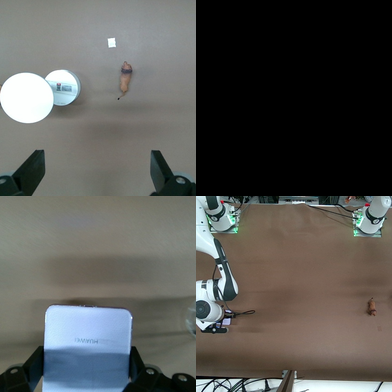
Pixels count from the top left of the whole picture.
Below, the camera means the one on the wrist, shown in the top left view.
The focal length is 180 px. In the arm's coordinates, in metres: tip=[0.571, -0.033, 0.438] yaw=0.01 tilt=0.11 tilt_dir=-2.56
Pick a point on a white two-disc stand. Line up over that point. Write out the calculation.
White two-disc stand: at (29, 96)
Spot straight below the gripper: (118, 85)
Error right in the picture: about -0.186 m
Error up in the picture: about 0.010 m, ignoring height (the point only appears below the landing spot because of the viewpoint)
Picture right, in the arm's axes = (cos(yaw), sin(yaw)) = (cos(0.01), sin(0.01)) = (1.000, 0.010)
Picture up, in the arm's axes = (-sin(yaw), cos(yaw)) = (-0.010, 1.000)
Move = error right * picture right + error up * picture up = -0.186 * (1.000, 0.010) + 0.010 * (-0.010, 1.000) = (-0.186, 0.008) m
Target = tip + move = (0.571, -0.033) + (-0.186, 0.008) = (0.385, -0.025) m
Length of the move = sqrt((-0.186)^2 + 0.008^2) = 0.186 m
Lined up to begin with (within 0.02 m)? 0.186 >= 0.02, so no
